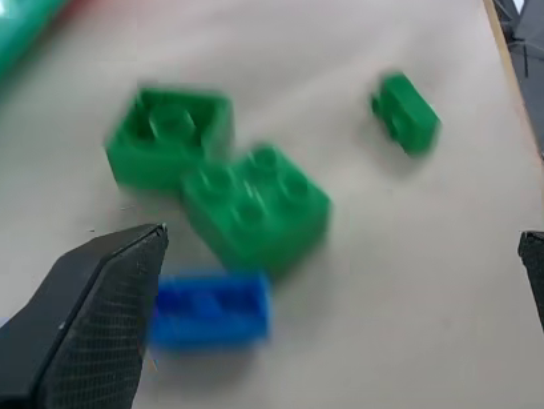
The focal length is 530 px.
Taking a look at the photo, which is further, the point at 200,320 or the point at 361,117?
the point at 361,117

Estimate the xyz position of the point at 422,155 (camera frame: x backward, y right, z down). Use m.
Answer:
(-0.182, 0.053, -0.017)

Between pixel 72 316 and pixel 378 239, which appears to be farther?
pixel 378 239

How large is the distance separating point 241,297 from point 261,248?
0.58 inches

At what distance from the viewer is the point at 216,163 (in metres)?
0.163

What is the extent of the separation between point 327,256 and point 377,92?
0.256 ft

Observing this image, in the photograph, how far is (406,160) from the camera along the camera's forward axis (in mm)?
181

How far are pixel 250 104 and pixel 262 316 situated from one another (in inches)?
3.93

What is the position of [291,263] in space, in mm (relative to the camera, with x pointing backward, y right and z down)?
(-155, 6, 17)

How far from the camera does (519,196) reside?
16.6 centimetres

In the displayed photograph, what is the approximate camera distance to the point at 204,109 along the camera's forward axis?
18.1cm

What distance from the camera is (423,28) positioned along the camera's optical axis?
0.242m

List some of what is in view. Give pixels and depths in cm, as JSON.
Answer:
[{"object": "blue block", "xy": [210, 309], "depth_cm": 13.7}]

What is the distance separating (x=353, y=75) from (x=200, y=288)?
12.2cm

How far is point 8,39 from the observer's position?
7.46 inches

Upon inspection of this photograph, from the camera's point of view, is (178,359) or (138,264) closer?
(138,264)

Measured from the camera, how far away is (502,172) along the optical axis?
174 mm

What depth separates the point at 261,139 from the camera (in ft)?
0.635
